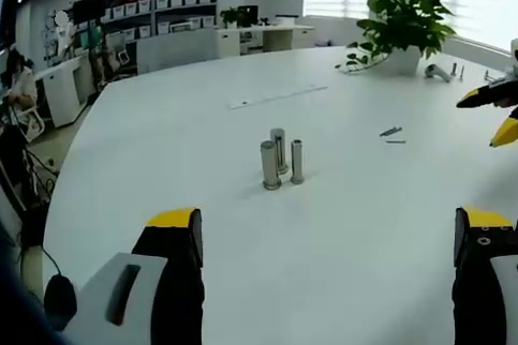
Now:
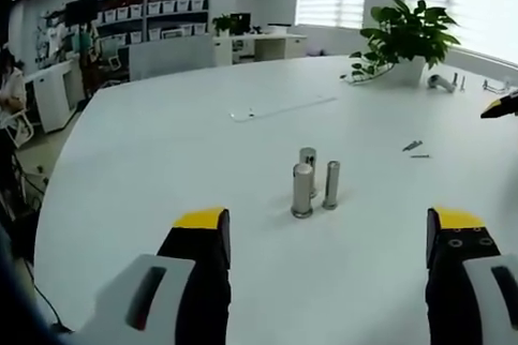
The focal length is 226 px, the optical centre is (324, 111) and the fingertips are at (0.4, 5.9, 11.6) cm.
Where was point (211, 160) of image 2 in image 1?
[204, 143]
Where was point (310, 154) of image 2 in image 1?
[278, 134]
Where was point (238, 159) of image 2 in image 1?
[227, 141]
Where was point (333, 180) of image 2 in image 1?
[297, 157]
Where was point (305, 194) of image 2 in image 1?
[272, 169]
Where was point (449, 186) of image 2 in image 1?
[420, 171]
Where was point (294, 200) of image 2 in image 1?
[264, 174]
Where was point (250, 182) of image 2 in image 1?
[233, 161]
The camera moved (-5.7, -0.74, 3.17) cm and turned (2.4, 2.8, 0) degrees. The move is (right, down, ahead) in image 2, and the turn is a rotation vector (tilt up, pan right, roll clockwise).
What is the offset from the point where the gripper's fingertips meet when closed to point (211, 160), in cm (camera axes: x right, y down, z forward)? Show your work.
In image 1: (204, 143)
Lens distortion: too large to triangulate
Depth by eye ≈ 31.4 cm
Right of the camera ≈ -17.6 cm
Down from the camera ≈ 7.5 cm
Offset = (right, down, depth) − fingertips = (-17.6, 7.5, 31.4) − (0.4, 5.9, 11.6) = (-18.0, 1.6, 19.8) cm
Between the fingers? no
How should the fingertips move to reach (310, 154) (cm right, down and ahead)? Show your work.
In image 1: (278, 134)
Lens distortion: small
Without the rotation = (278, 134) rotated by (-2.4, -2.8, 0) degrees = (266, 144)
Parallax in x = 266 − 310 = -44 px
Pixels from centre = 266 − 324 = -58 px
Depth = (focal length × move right − pixels from centre × move ahead) / parallax = (226 × (-5.7) − (-58) × 3.17) / (-44) = (-1288.2 − (-183.86)) / (-44) = -1104.34 / (-44) = 25.1 cm
Right of the camera = (x − centre x) × depth / focal length = (310 − 324) × 25.1 / 226 = -1.6 cm
Down from the camera = (y − centre y) × depth / focal length = (154 − 111) × 25.1 / 226 = 4.8 cm
Offset = (right, down, depth) − fingertips = (-1.6, 4.8, 25.1) − (0.4, 5.9, 11.6) = (-2.0, -1.1, 13.5) cm
Between the fingers? no
